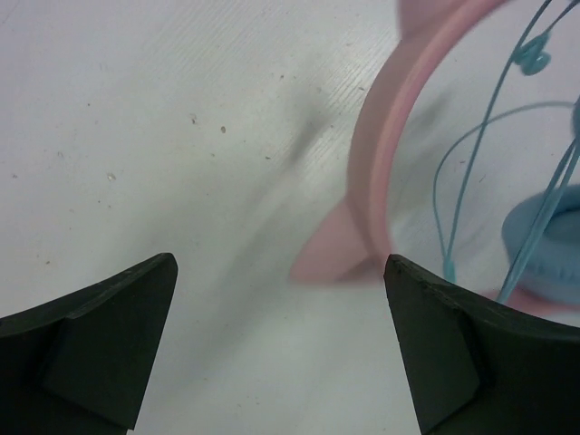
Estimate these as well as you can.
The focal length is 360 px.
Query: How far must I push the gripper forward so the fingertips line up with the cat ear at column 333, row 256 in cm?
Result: 11.0 centimetres
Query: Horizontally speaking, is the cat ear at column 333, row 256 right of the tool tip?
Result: Yes
